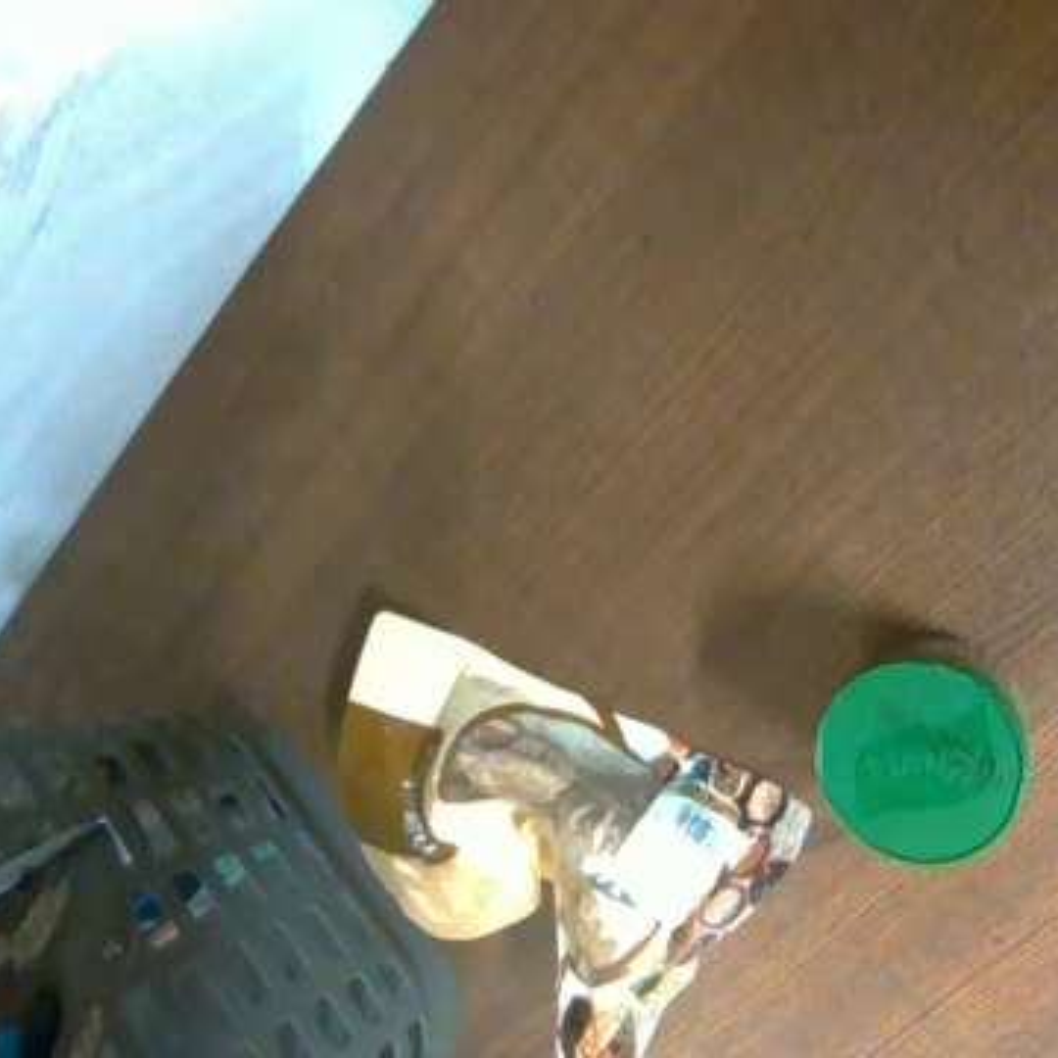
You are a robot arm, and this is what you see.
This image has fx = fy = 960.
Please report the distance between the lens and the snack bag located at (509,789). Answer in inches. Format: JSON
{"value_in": 16.4}
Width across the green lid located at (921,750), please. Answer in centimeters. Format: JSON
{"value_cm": 6.5}
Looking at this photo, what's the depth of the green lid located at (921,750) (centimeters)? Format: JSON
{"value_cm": 30.5}
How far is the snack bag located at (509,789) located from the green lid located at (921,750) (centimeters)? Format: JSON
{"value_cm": 18.9}
